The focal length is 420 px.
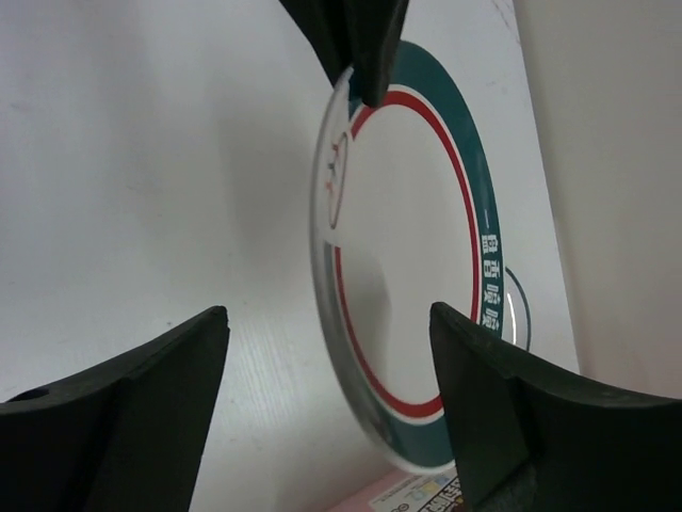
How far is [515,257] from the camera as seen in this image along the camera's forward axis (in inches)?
20.20

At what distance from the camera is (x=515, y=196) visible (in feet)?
1.687

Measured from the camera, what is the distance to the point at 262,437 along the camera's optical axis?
0.365 meters

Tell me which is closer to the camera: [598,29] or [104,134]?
[104,134]

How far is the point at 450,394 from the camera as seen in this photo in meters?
0.122

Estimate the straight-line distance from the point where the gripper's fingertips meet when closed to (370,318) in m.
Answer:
0.016

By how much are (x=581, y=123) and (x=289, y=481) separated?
506mm

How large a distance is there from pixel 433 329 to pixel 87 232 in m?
0.278

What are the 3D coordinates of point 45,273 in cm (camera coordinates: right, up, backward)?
(-21.2, -1.0, -29.6)

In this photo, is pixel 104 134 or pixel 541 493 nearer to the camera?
pixel 541 493

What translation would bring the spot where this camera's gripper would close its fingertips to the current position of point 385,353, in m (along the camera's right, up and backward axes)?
(0.021, -0.016, -0.007)

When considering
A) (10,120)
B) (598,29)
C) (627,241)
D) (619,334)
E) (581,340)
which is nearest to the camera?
(10,120)

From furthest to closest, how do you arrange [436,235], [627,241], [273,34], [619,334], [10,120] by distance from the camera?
[619,334]
[627,241]
[273,34]
[10,120]
[436,235]

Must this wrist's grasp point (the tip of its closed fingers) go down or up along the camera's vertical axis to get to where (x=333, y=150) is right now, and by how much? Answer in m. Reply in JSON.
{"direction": "up", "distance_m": 0.056}

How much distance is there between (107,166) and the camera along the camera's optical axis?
31.5cm

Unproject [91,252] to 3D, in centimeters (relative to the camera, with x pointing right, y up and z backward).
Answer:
(-18.7, 0.5, -30.9)

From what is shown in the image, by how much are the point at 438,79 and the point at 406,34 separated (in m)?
0.285

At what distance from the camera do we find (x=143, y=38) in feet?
1.072

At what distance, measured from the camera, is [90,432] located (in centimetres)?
6.9

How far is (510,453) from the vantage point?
0.078 metres

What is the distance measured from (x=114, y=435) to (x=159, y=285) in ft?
0.901

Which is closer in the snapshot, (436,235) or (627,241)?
(436,235)

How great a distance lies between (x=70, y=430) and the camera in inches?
2.52

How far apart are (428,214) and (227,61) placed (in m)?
0.257

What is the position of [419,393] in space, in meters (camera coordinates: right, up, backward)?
(0.030, -0.052, -0.163)

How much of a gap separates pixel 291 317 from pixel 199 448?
256 millimetres

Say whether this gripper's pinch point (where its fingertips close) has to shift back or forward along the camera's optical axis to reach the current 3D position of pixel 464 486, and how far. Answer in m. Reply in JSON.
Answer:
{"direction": "back", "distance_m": 0.039}
